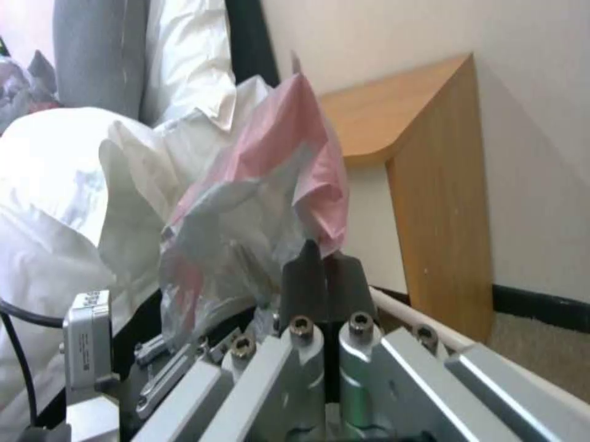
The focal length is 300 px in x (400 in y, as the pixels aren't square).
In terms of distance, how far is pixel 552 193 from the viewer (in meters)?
0.534

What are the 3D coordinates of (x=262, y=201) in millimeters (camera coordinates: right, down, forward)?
(-17, -8, 148)

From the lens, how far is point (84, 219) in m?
0.392

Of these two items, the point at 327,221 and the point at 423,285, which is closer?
the point at 327,221

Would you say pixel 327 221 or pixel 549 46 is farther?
pixel 549 46

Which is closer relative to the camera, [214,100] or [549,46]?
[549,46]

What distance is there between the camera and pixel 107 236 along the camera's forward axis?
1.565 ft

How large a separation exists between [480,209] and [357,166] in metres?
0.369

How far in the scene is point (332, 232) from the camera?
0.136 m

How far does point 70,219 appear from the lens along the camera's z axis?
39.3cm

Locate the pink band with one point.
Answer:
[289, 141]

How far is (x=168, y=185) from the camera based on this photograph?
491 millimetres

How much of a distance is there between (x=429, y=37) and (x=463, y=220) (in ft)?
0.883

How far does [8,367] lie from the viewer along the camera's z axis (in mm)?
407

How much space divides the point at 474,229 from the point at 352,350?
570 mm

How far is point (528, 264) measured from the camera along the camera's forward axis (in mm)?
607

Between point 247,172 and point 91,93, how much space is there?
0.680 metres

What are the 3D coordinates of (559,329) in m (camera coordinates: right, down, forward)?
(0.531, 0.162, 0.596)
